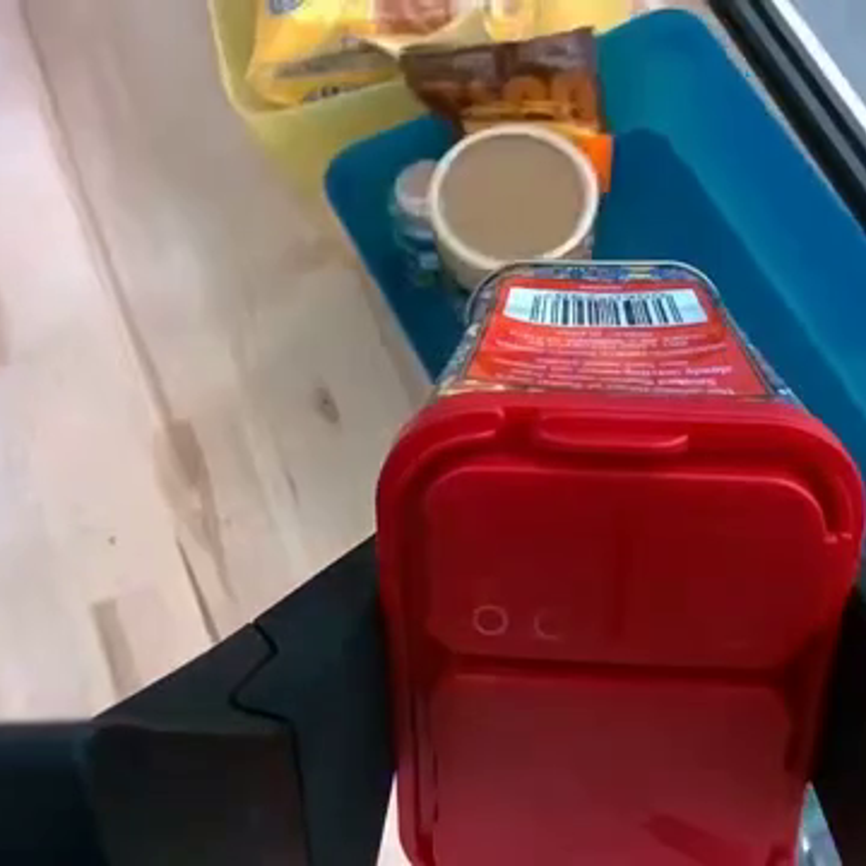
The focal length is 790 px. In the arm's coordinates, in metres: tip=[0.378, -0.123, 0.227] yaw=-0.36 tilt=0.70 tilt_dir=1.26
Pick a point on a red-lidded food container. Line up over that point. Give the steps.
Red-lidded food container: pixel (607, 484)
Where the gripper would land: (604, 563)
Offset right in the picture ≈ -0.002 m
Offset up in the picture ≈ 0.000 m
Picture right, in the arm's axes = (cos(yaw), sin(yaw)) = (cos(-0.36), sin(-0.36)) = (0.936, -0.352)
Picture up, in the arm's axes = (-sin(yaw), cos(yaw)) = (0.352, 0.936)
Move = offset right · picture right + offset up · picture up = -0.002 · (0.936, -0.352) + 0.000 · (0.352, 0.936) = (-0.002, 0.001) m
Target = tip + move = (0.378, -0.123) + (-0.002, 0.001) = (0.376, -0.122) m
Distance to move = √((-0.002)² + 0.001²) = 0.002 m
Already lined up (within 0.02 m)? 0.002 < 0.02, so yes
